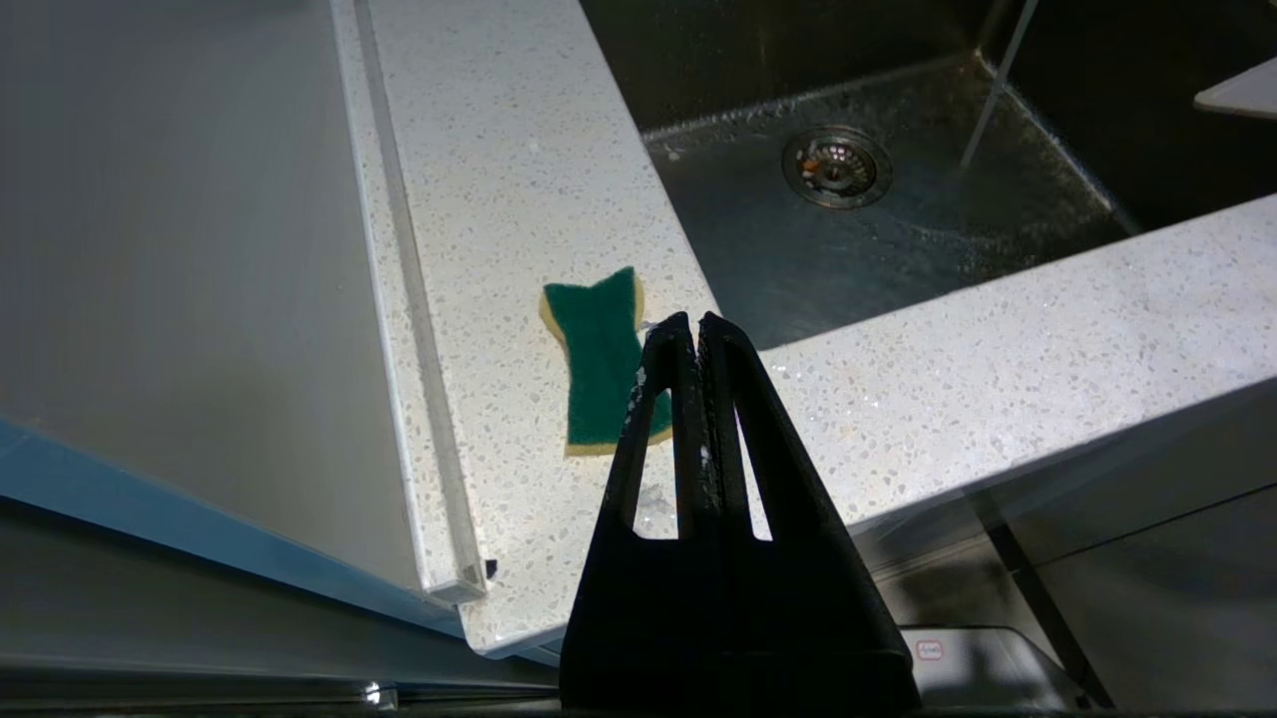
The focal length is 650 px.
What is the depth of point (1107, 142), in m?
0.66
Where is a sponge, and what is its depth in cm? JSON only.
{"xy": [592, 315], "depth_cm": 35.0}
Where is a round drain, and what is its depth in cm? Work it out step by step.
Position in the image: (835, 161)
Edge pixels: (783, 167), (890, 167)
Size in pixels = 890 - 783 = 107 px
Real size ≈ 11.6 cm
Distance from the camera = focal length · real size / size in pixels = 650 · 11.6 / 107 = 70.5 cm
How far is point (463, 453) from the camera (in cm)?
31.9
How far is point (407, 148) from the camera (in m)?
0.41
